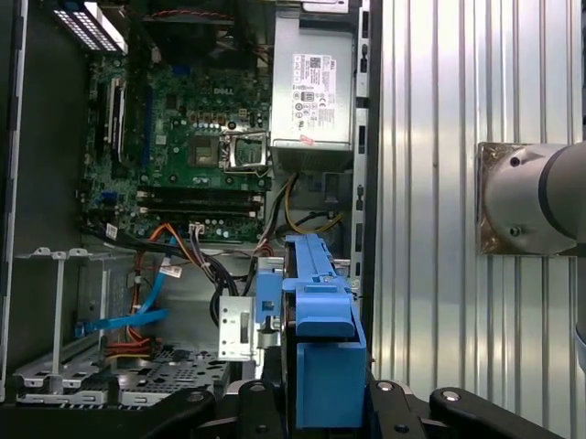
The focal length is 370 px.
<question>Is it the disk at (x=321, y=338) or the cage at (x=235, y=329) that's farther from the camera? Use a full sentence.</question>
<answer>Of the two, the disk at (x=321, y=338) and the cage at (x=235, y=329), the farther is the cage.</answer>
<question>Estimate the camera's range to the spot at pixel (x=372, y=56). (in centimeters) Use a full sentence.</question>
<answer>The spot at pixel (x=372, y=56) appears at a camera distance of 34.3 centimeters.</answer>
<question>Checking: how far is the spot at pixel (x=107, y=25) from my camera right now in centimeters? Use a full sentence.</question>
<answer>From the viewpoint of this photo, the spot at pixel (x=107, y=25) is 41.6 centimeters away.</answer>
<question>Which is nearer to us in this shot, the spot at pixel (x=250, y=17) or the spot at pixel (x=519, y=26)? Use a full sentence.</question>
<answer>Of the spot at pixel (x=250, y=17) and the spot at pixel (x=519, y=26), nearest the camera position is the spot at pixel (x=250, y=17).</answer>
